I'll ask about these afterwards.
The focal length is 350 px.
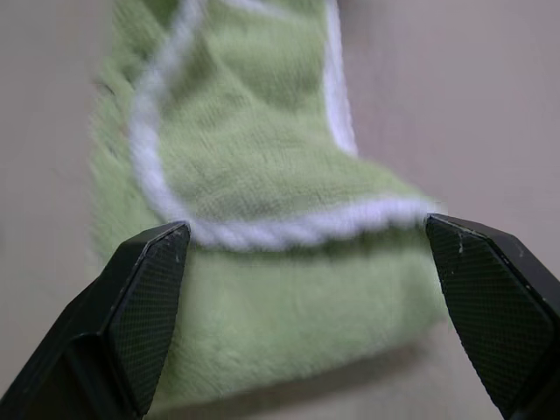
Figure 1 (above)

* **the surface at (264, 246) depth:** 0.108 m
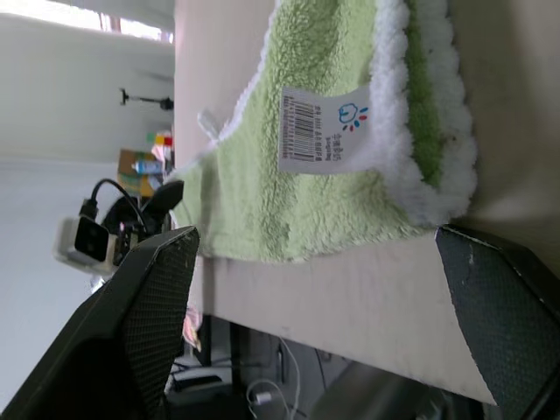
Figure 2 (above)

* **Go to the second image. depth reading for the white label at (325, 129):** 0.112 m
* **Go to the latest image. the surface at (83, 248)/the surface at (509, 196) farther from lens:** the surface at (83, 248)
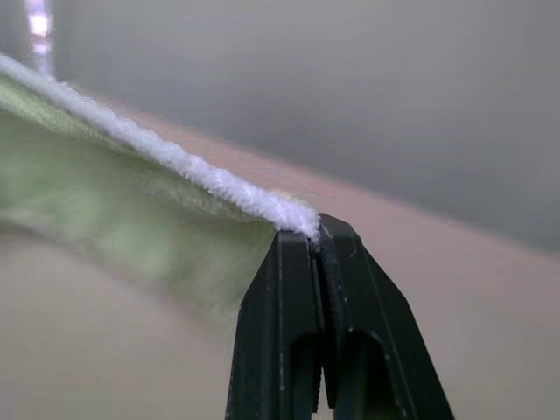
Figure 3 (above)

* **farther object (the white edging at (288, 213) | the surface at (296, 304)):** the white edging at (288, 213)
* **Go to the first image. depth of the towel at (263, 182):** 0.115 m
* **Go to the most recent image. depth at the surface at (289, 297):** 0.063 m
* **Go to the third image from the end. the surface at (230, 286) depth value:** 0.105 m
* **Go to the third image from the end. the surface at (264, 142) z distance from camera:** 0.126 m
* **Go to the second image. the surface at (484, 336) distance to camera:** 0.074 m
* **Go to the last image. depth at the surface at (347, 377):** 0.062 m
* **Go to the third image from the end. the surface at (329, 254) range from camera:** 0.110 m
